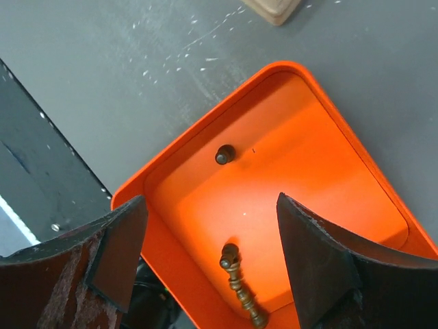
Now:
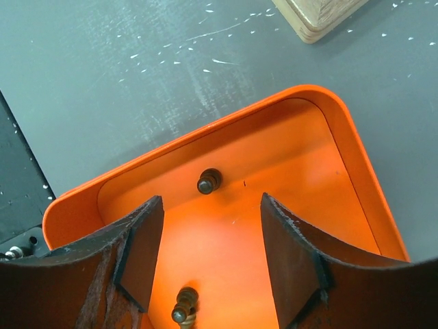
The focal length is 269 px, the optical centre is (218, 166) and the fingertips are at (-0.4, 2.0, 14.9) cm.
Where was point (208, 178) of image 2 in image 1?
[223, 152]
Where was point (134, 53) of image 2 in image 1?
[145, 70]
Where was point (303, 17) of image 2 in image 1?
[265, 8]
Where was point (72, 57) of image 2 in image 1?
[101, 86]
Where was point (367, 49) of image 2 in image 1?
[326, 17]
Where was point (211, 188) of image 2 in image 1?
[226, 160]
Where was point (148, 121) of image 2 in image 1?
[168, 120]
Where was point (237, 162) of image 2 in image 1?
[244, 134]
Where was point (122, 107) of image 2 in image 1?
[146, 114]
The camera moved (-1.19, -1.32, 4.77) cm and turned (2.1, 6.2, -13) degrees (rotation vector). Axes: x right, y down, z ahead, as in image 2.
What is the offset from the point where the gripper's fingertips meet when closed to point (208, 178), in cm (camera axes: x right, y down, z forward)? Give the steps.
In image 1: (223, 152)
Lens distortion: small
With the camera's turn undone = (223, 152) rotated by (-2.1, -6.2, 13) degrees = (196, 160)
Disparity in y = 160 − 178 = -18 px
Pixels from centre = 160 − 166 = -6 px
Depth = (focal length × move down − pixels from centre × move ahead) / disparity = (269 × (-1.32) − (-6) × 4.77) / (-18) = (-355.08 − (-28.62)) / (-18) = -326.46 / (-18) = 18.1 cm
Right of the camera = (x − centre x) × depth / focal length = (208 − 218) × 18.1 / 269 = -0.7 cm
Down from the camera = (y − centre y) × depth / focal length = (178 − 166) × 18.1 / 269 = 0.8 cm
Offset = (right, down, depth) − fingertips = (-0.7, 0.8, 18.1) − (-0.4, 2.0, 14.9) = (-0.3, -1.2, 3.2) cm
Would the fingertips close on that exact spot? no
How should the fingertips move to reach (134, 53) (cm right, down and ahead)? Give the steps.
In image 1: (145, 70)
Lens distortion: small
With the camera's turn undone = (145, 70) rotated by (-2.1, -6.2, 13) degrees = (137, 61)
Disparity in y = 61 − 53 = 8 px, too small to triangulate
Depth by eye ≈ 19.5 cm
Right of the camera = (x − centre x) × depth / focal length = (134 − 218) × 19.5 / 269 = -6.1 cm
Down from the camera = (y − centre y) × depth / focal length = (53 − 166) × 19.5 / 269 = -8.2 cm
Offset = (right, down, depth) − fingertips = (-6.1, -8.2, 19.5) − (-0.4, 2.0, 14.9) = (-5.7, -10.2, 4.6) cm
Would the fingertips close on that exact spot? no
